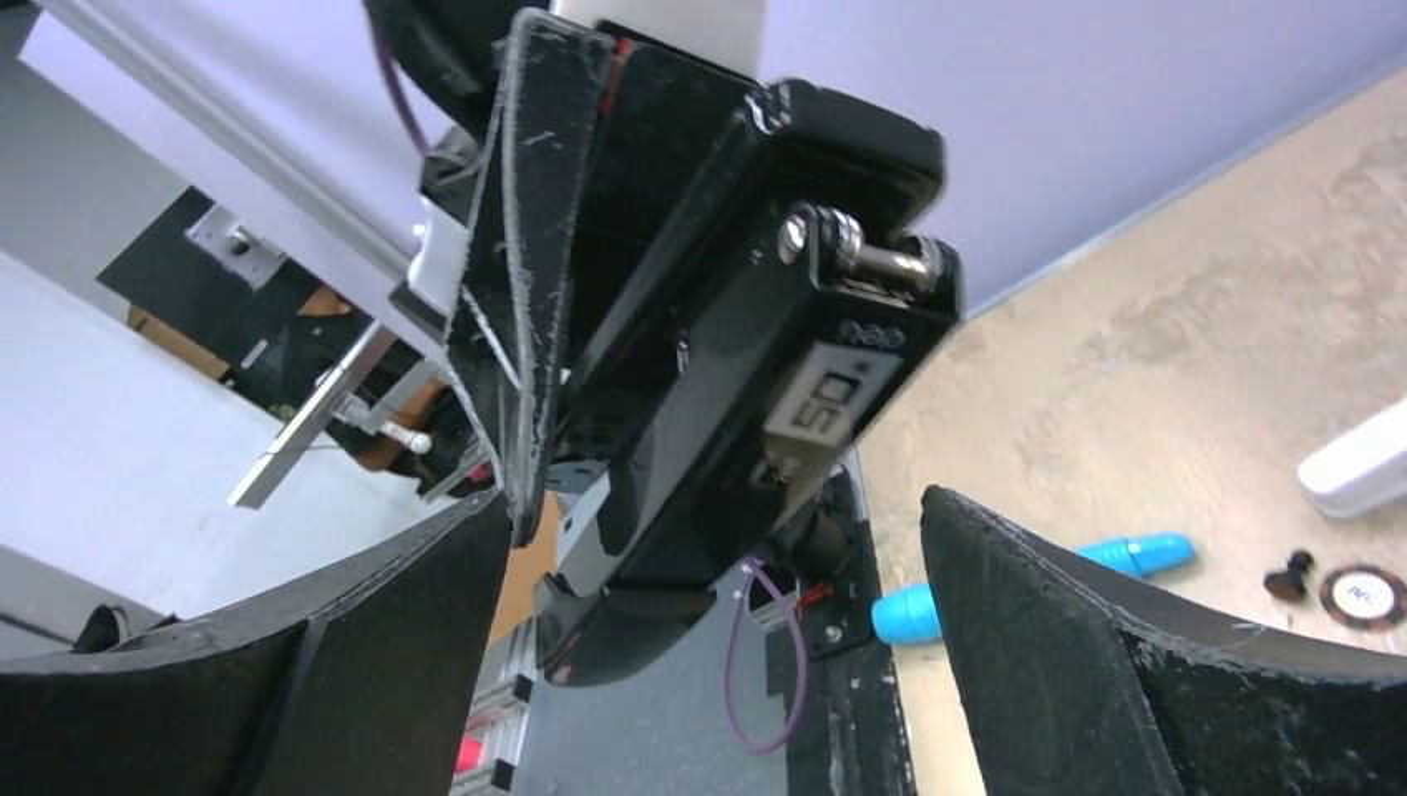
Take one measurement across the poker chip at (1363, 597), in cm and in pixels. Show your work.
Physical size ≈ 3.9 cm
Opposite edges: (1363, 564), (1363, 629)
Size in pixels = 629 - 564 = 65 px
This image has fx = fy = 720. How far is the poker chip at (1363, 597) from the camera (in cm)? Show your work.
Depth = focal length × physical size / size in pixels = 720 × 3.9 / 65 = 43.2 cm
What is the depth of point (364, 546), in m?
2.765
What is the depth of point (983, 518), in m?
0.118
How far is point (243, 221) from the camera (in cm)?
99.1
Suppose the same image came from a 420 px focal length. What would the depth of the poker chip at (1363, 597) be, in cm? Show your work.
Depth = focal length × physical size / size in pixels = 420 × 3.9 / 65 = 25.2 cm
